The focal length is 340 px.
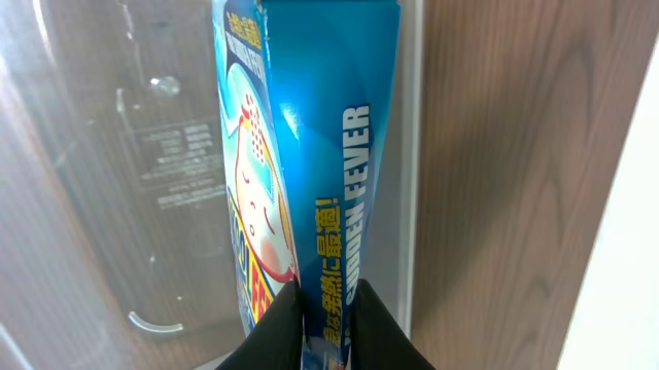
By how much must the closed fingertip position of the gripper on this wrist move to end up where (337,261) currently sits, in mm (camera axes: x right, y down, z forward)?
(3, -18, -21)

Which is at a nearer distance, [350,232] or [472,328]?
[350,232]

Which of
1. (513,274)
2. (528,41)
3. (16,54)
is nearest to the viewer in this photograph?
(16,54)

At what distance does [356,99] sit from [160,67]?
0.124 meters

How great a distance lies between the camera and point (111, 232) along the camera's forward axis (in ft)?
0.551

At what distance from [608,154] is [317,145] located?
1.255 feet

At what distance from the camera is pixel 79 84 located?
14.1 cm

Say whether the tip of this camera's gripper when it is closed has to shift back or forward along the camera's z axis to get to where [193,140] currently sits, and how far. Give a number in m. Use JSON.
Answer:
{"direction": "forward", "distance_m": 0.072}

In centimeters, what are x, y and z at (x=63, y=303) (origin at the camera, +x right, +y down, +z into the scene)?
(-13.7, 6.3, 17.2)

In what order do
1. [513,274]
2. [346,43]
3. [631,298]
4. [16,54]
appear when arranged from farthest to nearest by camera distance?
[631,298]
[513,274]
[16,54]
[346,43]

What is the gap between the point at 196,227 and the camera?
185mm

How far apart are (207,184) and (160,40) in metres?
0.072

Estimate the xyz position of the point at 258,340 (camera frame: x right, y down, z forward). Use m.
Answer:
(-0.012, 0.029, 0.061)

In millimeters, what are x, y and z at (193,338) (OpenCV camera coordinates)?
(-85, 99, 211)

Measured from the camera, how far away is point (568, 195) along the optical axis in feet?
1.064

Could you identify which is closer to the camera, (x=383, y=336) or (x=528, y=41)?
(x=383, y=336)

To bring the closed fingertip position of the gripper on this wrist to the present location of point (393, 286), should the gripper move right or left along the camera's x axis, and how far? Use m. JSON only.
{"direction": "right", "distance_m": 0.055}

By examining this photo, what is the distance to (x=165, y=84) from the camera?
0.503 ft

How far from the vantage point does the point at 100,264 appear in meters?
0.172

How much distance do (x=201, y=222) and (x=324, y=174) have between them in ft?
0.455

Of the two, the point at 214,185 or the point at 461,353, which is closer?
the point at 214,185

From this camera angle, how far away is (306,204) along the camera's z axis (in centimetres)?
7.0

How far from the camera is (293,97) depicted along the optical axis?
0.061m

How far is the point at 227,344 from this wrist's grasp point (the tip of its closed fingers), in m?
0.163

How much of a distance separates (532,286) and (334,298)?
1.229 feet

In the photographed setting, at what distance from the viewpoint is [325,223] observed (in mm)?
71

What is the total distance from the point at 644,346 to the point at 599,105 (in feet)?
0.966
